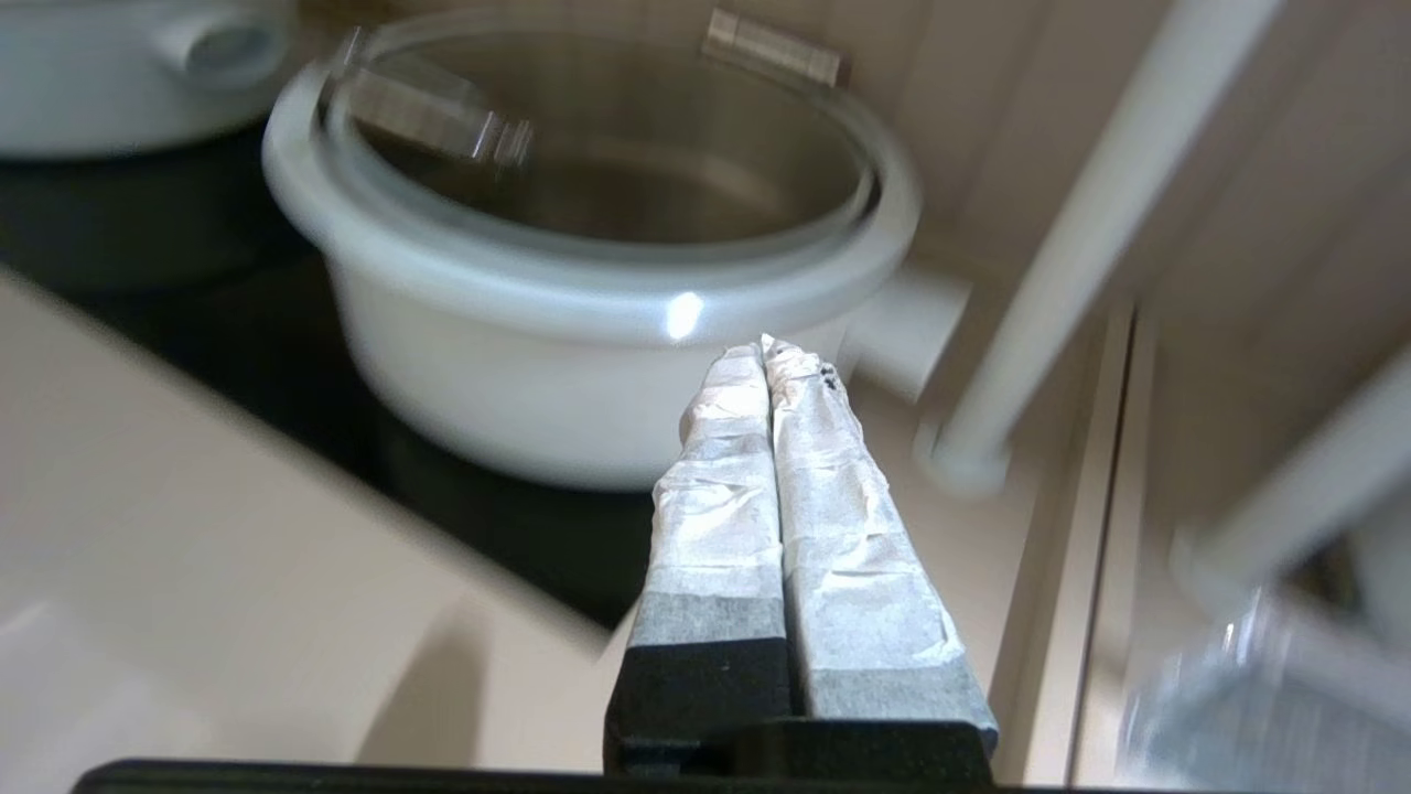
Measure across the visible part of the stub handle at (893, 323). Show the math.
True span: about 4.7 cm
Edges: (858, 308), (946, 347)
Span in pixels = sqrt((946 - 858)^2 + (347 - 308)^2) = 96 px
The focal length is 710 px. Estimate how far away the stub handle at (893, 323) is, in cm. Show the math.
Distance = focal length * true span / span in pixels = 710 * 4.7 / 96 = 34.8 cm
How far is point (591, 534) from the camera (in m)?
0.345
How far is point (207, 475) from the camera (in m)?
0.330
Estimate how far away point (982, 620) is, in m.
0.337
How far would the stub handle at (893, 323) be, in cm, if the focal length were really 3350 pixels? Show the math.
Distance = focal length * true span / span in pixels = 3350 * 4.7 / 96 = 164.0 cm
